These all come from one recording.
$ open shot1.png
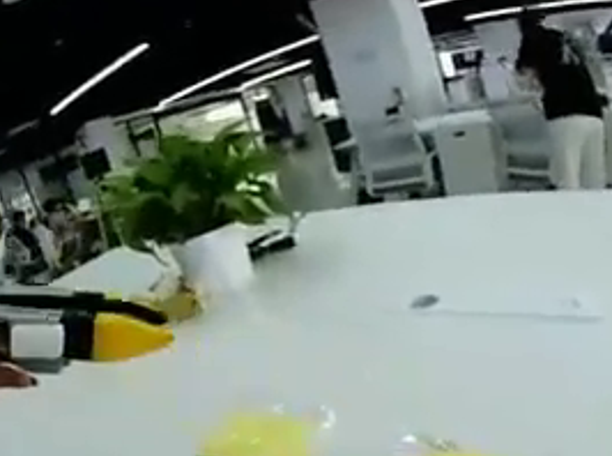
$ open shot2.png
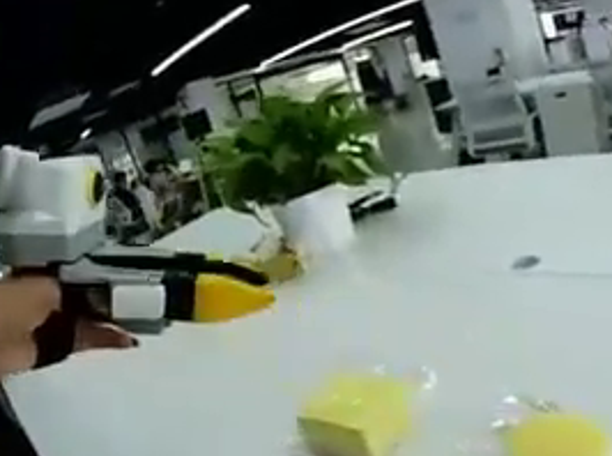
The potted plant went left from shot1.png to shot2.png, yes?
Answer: No.
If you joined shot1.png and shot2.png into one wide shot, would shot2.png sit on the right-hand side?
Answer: No.
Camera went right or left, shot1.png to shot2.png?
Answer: Left.
